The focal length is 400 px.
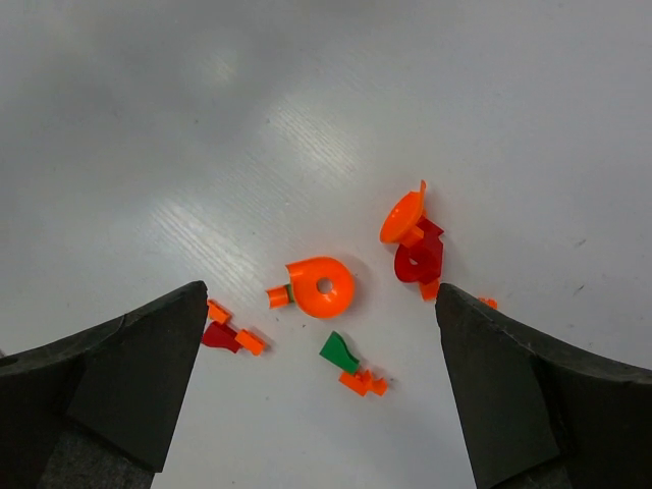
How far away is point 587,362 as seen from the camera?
76mm

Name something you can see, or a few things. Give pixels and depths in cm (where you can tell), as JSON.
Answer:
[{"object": "orange dish", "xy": [402, 216], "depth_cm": 31.3}, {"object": "orange ring", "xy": [324, 286]}, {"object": "green wedge", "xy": [339, 351], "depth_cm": 31.7}]

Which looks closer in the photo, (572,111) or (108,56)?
(572,111)

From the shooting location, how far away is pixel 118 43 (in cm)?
35.6

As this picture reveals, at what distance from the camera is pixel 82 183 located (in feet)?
1.181

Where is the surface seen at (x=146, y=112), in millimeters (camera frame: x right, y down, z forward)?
(-167, -115, 353)

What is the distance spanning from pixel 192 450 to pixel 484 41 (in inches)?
16.63

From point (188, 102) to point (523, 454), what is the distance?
0.355 metres

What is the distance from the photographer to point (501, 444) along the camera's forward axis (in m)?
0.090

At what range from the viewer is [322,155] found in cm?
33.3

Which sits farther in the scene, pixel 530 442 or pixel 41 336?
pixel 41 336

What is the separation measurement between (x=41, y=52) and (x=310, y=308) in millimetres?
343

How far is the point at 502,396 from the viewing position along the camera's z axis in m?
0.089

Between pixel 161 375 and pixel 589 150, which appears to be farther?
pixel 589 150

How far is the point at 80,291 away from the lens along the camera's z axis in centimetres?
36.0

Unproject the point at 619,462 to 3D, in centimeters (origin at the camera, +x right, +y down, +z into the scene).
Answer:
(4.1, 3.1, 5.7)

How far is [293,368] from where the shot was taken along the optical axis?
33.6 centimetres

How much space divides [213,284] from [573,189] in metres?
0.302
